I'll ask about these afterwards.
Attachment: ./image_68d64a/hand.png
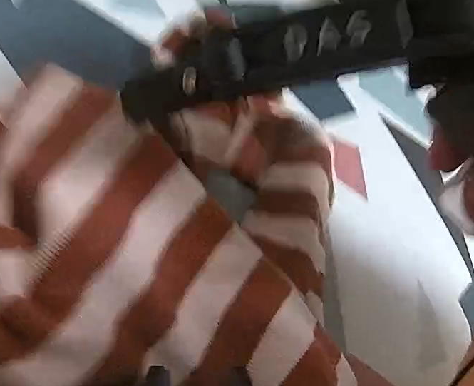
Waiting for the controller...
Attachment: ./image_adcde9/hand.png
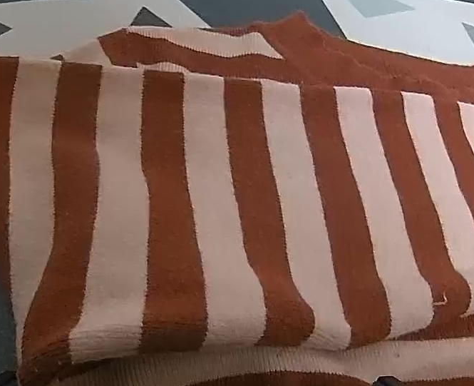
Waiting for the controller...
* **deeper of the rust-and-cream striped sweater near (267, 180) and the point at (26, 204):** The rust-and-cream striped sweater near (267, 180)
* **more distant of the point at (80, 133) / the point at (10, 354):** The point at (80, 133)
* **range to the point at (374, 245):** 7.4 inches
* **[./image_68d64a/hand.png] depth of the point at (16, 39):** 10.4 inches
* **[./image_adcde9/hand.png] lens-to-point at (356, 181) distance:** 8.2 inches
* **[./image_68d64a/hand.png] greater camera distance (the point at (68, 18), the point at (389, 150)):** The point at (389, 150)
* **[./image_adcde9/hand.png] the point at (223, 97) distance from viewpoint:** 8.6 inches
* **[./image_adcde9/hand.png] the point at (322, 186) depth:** 8.0 inches
